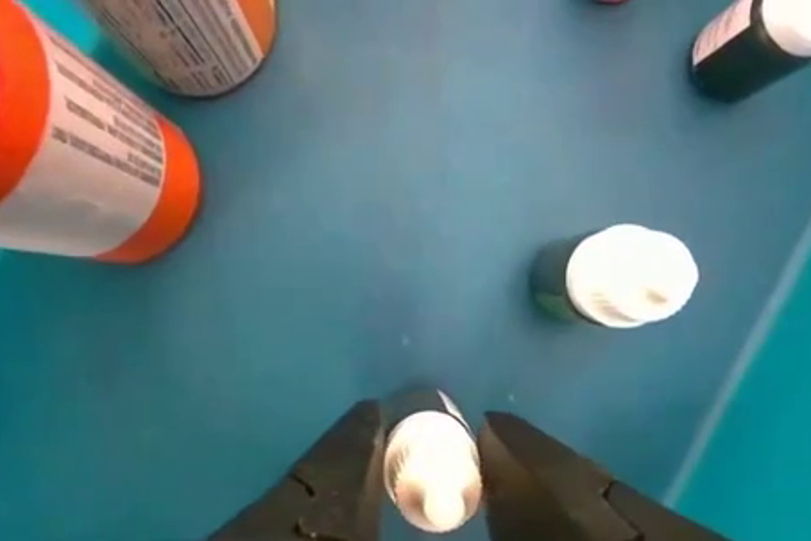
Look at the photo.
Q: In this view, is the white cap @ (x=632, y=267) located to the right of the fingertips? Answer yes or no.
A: Yes
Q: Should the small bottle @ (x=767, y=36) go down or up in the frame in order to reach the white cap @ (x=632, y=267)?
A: Down
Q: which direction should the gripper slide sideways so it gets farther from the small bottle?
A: Left
